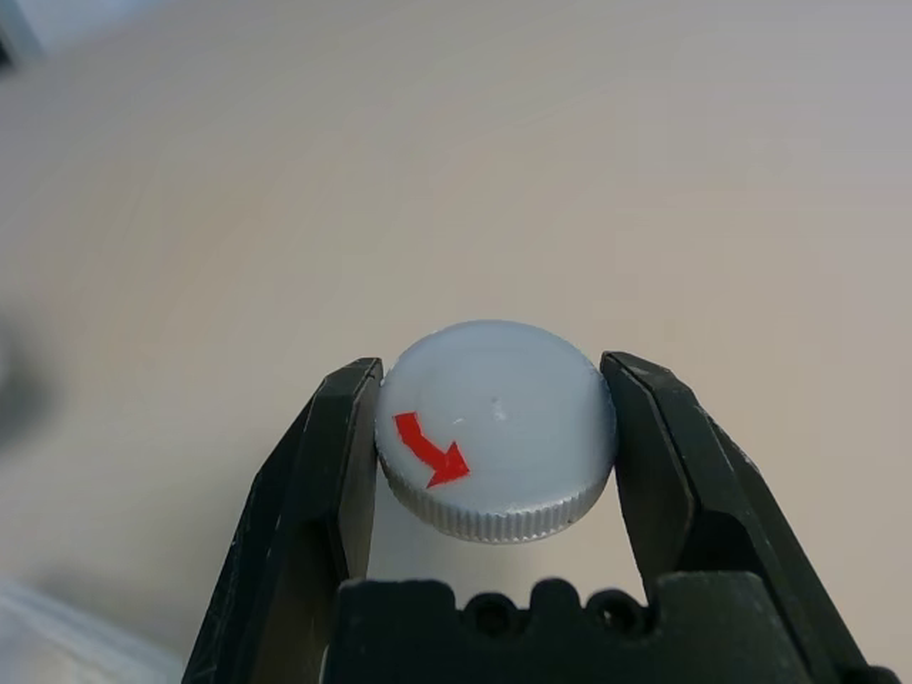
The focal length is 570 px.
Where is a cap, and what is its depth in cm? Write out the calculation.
Pixel: (498, 429)
Edges: (375, 432), (614, 432)
Size in pixels = 614 - 375 = 239 px
True size ≈ 4.8 cm
Depth = focal length * true size / size in pixels = 570 * 4.8 / 239 = 11.4 cm
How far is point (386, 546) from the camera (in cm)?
21.6
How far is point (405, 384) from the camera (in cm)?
12.1
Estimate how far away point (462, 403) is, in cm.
11.5
